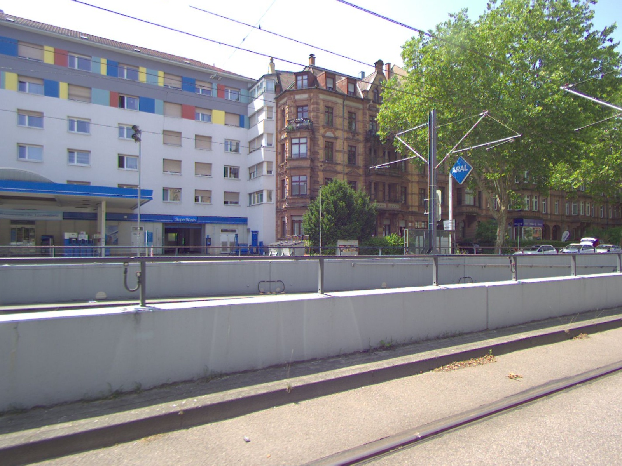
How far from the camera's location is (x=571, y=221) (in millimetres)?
62080

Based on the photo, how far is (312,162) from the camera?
1463 inches

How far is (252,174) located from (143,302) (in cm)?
3445

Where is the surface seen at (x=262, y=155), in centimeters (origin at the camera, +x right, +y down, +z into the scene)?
(-504, -767, 3950)

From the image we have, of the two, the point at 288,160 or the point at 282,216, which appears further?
the point at 282,216

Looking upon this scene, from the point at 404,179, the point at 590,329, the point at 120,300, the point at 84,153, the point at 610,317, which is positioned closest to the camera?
the point at 590,329

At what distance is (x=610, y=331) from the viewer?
258 inches

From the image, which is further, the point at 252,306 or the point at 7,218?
the point at 7,218

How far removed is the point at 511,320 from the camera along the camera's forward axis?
6401 millimetres

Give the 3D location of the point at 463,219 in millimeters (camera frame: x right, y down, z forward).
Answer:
(19283, -1611, 48800)

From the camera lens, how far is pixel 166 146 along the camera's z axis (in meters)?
38.6

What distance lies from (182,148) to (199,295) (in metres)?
31.6

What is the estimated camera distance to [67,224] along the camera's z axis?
3416 cm

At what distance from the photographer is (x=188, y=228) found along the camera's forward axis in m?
45.5

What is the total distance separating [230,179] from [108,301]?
110ft

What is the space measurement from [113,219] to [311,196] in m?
18.9

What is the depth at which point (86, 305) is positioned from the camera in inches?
367

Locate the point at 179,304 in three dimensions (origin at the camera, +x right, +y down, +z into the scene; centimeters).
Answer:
(-361, 189, 1047)

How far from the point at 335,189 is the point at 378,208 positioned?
9.28 metres

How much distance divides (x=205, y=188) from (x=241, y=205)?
4405 millimetres

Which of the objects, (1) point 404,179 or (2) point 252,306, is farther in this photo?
(1) point 404,179

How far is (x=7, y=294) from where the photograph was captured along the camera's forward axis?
9.13 meters

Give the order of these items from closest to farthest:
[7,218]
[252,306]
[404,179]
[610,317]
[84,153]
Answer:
[610,317], [252,306], [7,218], [84,153], [404,179]
